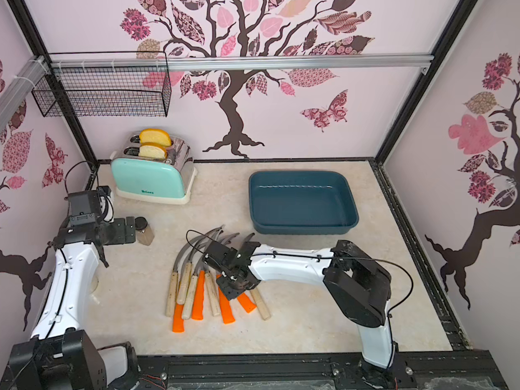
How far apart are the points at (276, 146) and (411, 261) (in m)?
0.624
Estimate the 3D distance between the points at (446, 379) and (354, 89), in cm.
88.3
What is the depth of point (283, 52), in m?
0.948
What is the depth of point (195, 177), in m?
1.152
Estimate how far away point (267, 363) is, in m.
0.782
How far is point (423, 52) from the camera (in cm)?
95.5
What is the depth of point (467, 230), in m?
0.833
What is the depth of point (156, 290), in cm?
90.4
